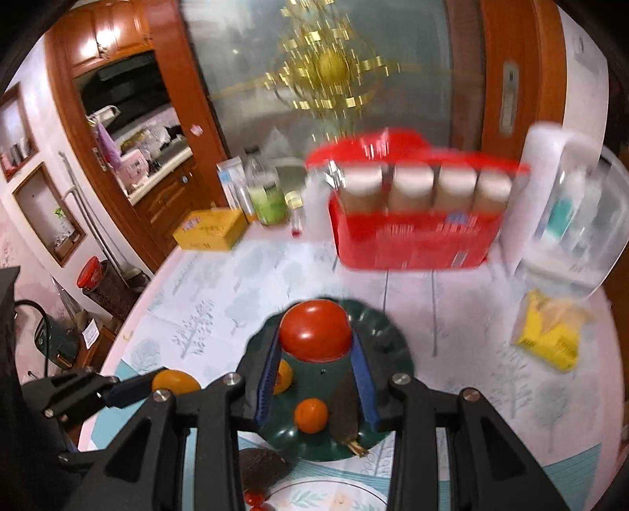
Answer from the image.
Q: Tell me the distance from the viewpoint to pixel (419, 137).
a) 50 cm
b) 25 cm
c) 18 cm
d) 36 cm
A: b
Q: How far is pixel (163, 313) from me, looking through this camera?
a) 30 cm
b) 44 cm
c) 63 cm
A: b
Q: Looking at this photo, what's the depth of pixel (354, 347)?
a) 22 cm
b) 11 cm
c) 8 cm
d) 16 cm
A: b
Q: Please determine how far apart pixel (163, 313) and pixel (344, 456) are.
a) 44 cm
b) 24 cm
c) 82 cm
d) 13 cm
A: a
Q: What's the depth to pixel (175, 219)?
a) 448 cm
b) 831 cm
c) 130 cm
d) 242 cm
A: c
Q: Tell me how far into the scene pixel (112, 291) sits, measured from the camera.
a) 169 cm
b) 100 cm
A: b
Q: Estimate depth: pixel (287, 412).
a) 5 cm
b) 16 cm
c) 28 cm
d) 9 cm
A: c
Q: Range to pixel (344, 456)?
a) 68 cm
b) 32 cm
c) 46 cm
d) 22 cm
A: d
